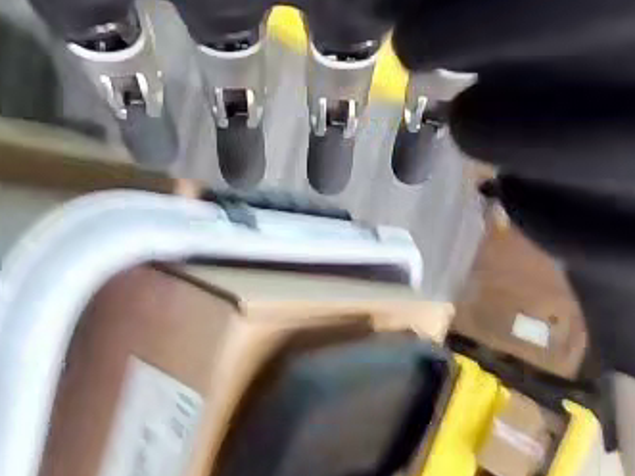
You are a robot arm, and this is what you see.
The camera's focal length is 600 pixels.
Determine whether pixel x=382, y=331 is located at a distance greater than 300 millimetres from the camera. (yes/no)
Yes.
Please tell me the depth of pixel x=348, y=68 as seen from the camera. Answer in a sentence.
Pixel x=348, y=68 sits about 144 millimetres away.
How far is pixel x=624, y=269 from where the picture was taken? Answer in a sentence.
Its depth is about 67 millimetres.
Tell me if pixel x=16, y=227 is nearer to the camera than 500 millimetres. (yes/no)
Yes.
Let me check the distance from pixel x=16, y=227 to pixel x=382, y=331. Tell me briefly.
Just about 223 millimetres.
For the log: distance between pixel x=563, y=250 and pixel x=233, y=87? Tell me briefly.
About 94 millimetres, straight-line.
